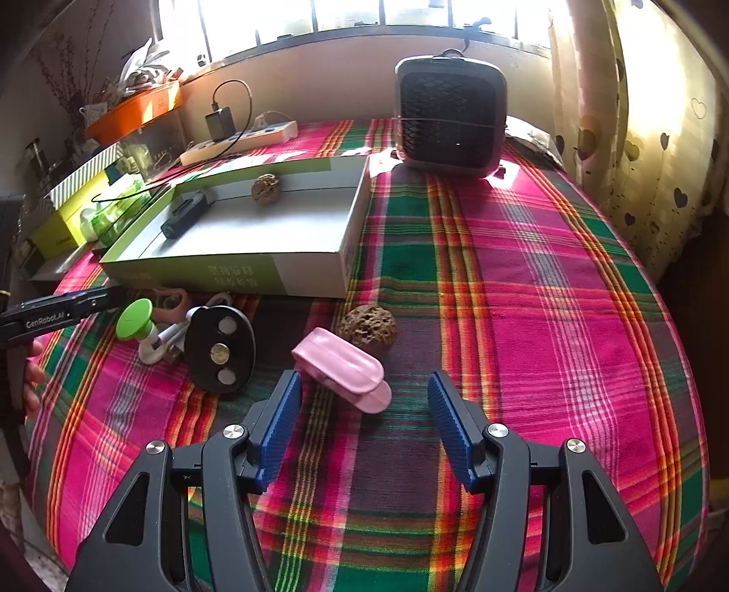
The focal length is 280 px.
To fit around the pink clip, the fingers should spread 2 cm.
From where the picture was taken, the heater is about 21 cm away.
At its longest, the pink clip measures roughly 5 cm.
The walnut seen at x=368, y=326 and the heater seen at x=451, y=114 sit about 22 cm from each other.
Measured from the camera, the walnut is 13 cm away.
